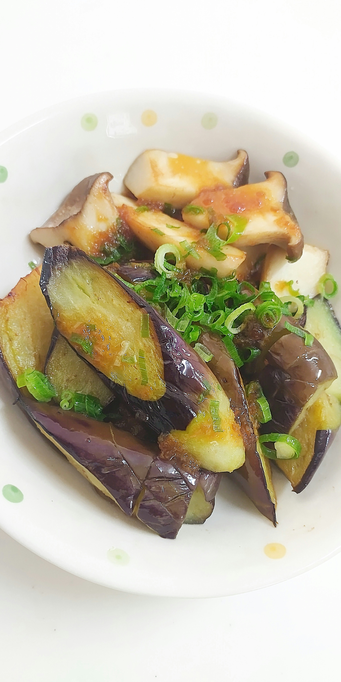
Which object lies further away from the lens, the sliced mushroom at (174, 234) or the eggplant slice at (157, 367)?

The sliced mushroom

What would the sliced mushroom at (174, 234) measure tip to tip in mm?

47 mm

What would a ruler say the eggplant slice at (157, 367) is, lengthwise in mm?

80 mm

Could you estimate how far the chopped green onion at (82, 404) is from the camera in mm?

158 mm

